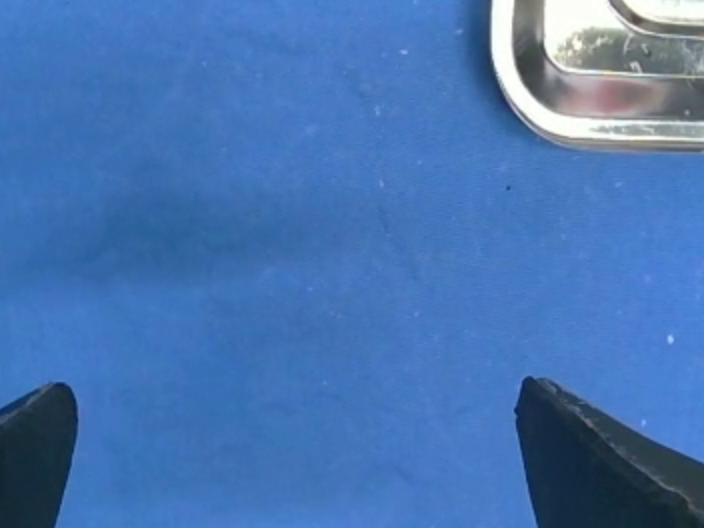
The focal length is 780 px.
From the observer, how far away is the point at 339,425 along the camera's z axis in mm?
243

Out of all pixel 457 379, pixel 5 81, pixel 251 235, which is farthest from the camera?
pixel 457 379

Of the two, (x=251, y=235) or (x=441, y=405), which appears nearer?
(x=251, y=235)

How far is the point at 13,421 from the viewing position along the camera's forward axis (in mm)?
119

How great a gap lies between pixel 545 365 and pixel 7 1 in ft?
0.626

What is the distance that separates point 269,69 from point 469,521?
0.160 meters

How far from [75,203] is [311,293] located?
2.81 inches

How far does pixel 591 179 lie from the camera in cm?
24.6

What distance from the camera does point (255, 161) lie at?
0.723 feet

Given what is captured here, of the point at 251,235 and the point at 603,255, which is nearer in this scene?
the point at 251,235

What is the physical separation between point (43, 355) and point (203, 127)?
7.9cm

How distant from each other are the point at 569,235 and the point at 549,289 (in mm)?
18

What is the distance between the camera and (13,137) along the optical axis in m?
0.205

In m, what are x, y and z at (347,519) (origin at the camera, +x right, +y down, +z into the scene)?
(-0.002, 0.082, 0.251)

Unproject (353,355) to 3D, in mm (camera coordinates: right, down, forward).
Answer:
(0, 28, 240)

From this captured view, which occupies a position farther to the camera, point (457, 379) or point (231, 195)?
point (457, 379)

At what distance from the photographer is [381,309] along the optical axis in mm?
239

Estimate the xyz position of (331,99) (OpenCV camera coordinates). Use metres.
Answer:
(-0.006, -0.047, 0.221)

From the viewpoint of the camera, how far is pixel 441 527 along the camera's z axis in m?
0.260

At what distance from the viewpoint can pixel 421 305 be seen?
24.1 centimetres

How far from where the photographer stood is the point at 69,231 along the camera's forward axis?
8.41 inches

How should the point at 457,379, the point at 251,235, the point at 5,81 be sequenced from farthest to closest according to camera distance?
1. the point at 457,379
2. the point at 251,235
3. the point at 5,81

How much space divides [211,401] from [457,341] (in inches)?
3.08
